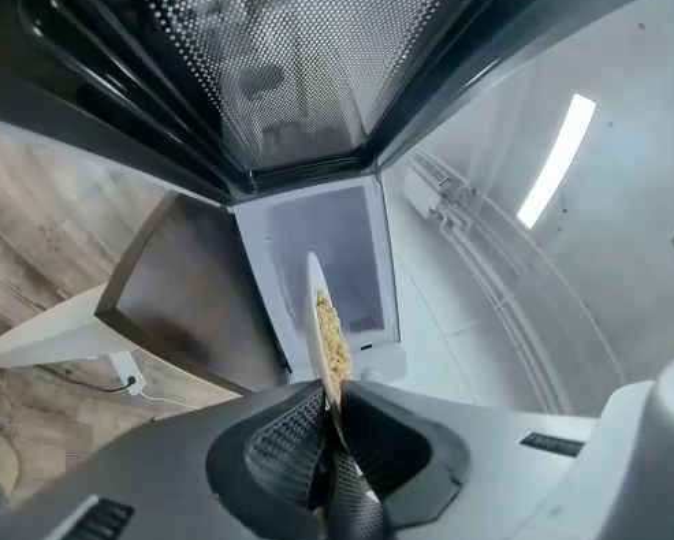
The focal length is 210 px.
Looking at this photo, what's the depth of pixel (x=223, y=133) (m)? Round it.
It's 0.12 metres away.
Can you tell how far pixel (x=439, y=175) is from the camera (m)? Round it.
It's about 2.82 metres away.
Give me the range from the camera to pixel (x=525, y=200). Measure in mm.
It's about 1441 millimetres away.
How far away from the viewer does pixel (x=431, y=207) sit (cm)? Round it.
Estimated at 306 centimetres.
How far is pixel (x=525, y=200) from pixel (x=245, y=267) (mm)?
That's roughly 2264 millimetres.
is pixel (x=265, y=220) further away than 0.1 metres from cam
Yes.
